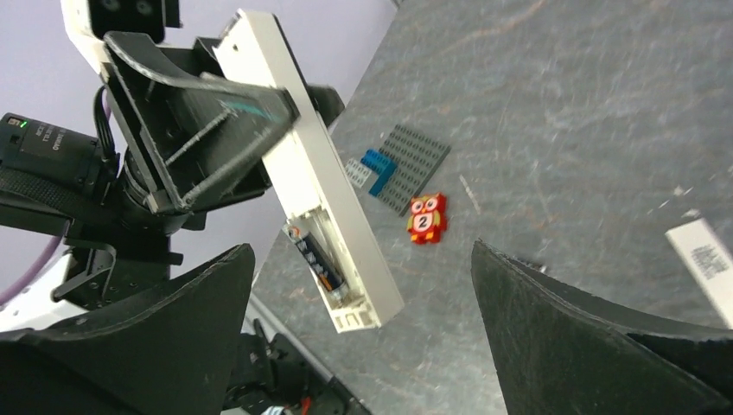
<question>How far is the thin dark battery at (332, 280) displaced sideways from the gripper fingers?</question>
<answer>left: 1.3 cm</answer>
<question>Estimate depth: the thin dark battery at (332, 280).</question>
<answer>17.2 cm</answer>
